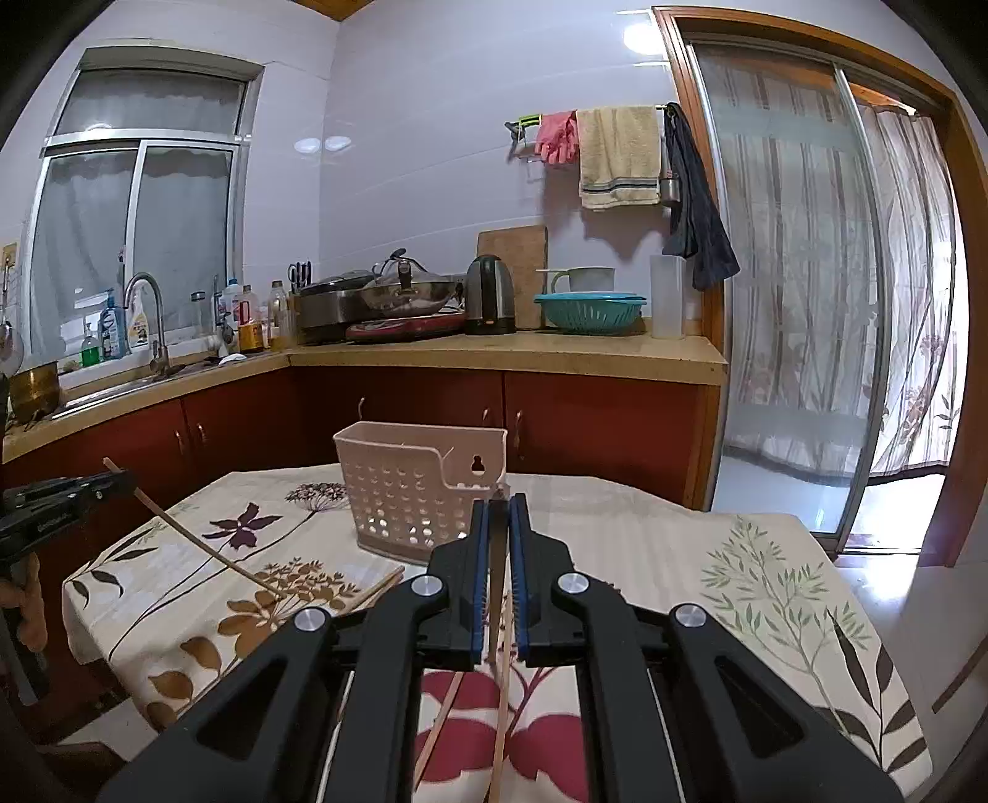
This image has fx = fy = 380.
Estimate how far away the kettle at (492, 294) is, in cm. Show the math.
Physical size: about 13.6 cm
Endpoints: (465, 294), (513, 294)
Apparent size = 513 - 465 = 48 px
Depth = focal length * physical size / apparent size = 380 * 13.6 / 48 = 107.7 cm
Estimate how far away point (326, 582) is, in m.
0.362
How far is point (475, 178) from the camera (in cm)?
120.0
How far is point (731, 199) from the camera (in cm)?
99.4
